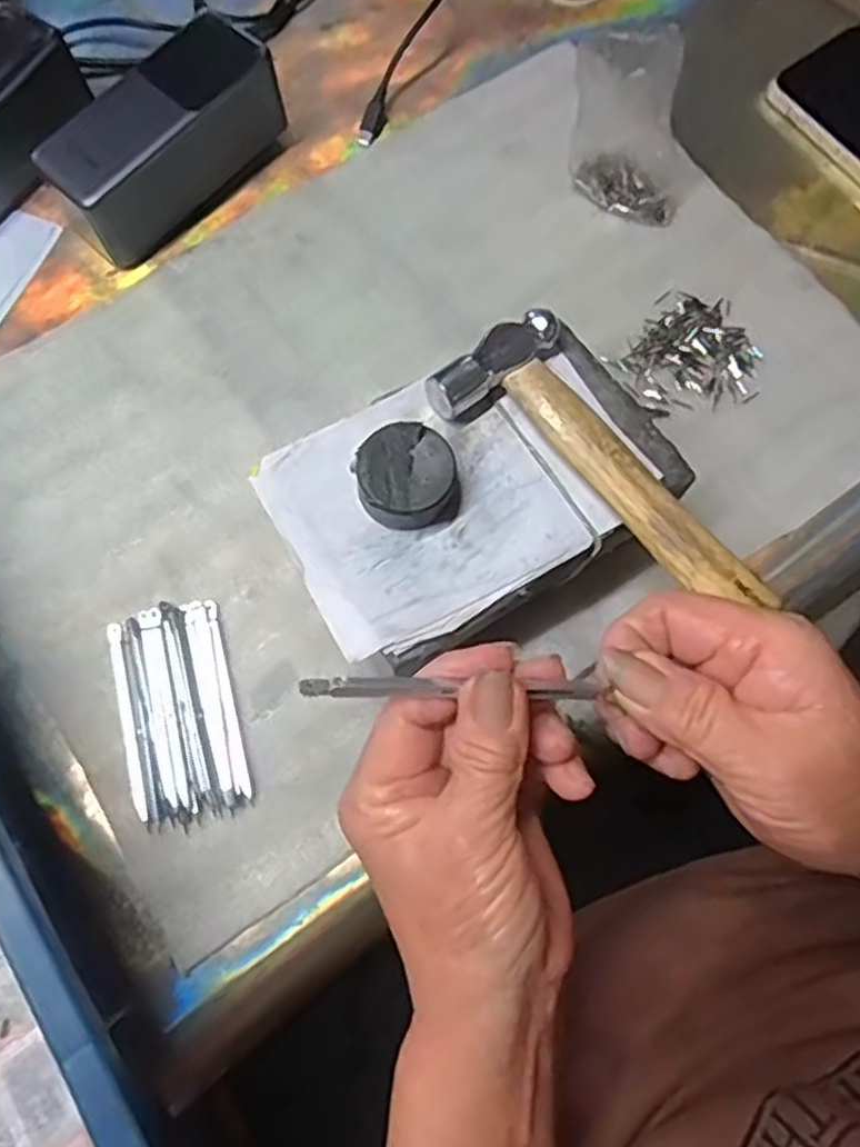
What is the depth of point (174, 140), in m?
0.393
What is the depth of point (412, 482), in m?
0.297
